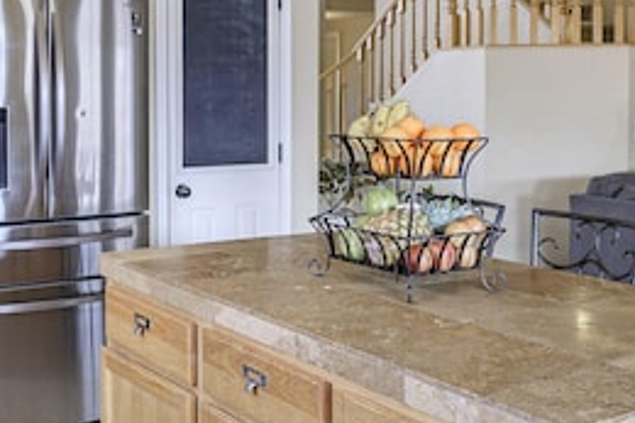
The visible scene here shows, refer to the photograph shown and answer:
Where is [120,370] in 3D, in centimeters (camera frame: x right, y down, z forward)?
(-53, 43, 250)

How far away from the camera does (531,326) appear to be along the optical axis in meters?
1.90

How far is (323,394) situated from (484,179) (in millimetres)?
5006

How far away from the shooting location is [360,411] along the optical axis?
1734 mm

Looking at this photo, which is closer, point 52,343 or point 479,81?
point 52,343

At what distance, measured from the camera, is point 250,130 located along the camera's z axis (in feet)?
14.5

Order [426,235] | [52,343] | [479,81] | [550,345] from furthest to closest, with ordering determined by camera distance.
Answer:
1. [479,81]
2. [52,343]
3. [426,235]
4. [550,345]

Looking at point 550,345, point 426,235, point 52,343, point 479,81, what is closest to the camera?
point 550,345

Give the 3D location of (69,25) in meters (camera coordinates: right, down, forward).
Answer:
(-1.02, -0.76, 3.65)

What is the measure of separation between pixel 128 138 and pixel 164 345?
1.75m

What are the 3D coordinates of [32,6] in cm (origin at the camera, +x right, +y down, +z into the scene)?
(-114, -82, 354)

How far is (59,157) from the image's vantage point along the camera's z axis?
3683 mm

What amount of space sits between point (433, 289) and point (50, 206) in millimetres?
2017

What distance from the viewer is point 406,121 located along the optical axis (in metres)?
2.20

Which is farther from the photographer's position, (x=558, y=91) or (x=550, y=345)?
(x=558, y=91)

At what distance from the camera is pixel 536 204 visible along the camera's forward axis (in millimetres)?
6562

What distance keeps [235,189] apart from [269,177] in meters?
0.20

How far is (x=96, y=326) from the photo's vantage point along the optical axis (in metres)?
3.86

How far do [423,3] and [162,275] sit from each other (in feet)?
17.9

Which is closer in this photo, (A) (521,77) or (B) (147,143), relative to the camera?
(B) (147,143)

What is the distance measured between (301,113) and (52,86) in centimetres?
138

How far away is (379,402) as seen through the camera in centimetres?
169

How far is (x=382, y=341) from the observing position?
1.76 meters
